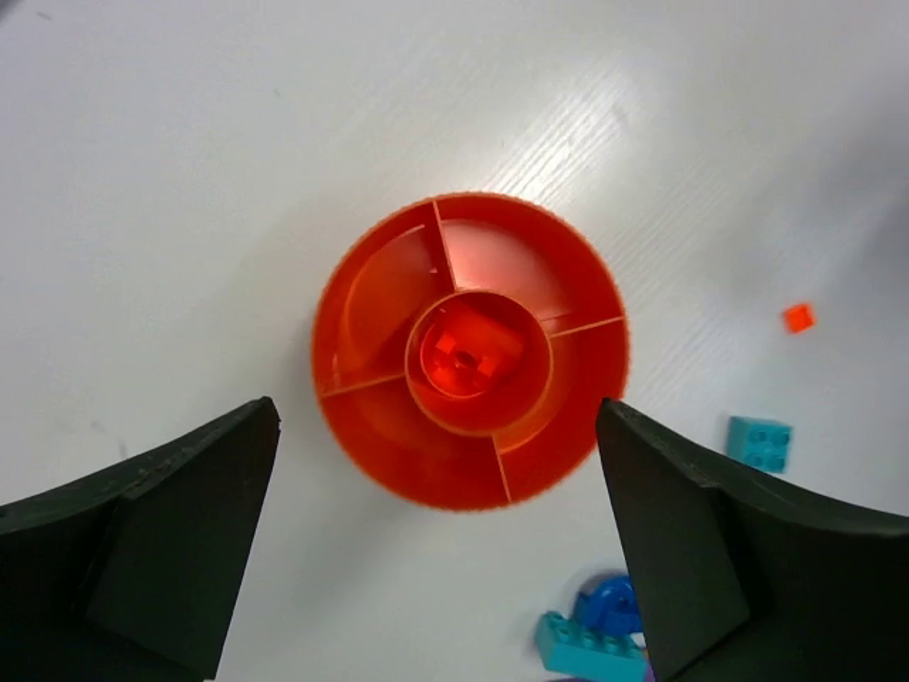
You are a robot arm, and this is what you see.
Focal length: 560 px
Measured against the small teal cube at 756,441 and the orange round lego at 472,326, the gripper tips sit closer to the orange round lego.
